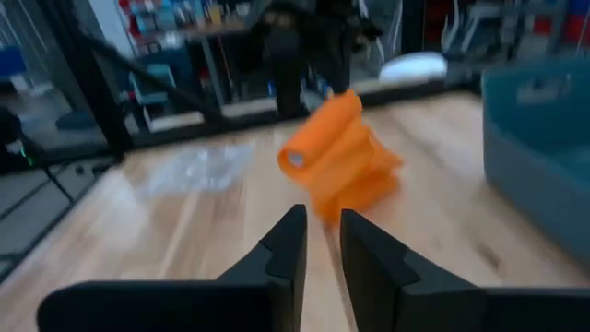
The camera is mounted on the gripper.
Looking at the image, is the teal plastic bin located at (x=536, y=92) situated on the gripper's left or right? right
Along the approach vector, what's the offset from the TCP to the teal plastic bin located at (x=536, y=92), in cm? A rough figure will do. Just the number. 26
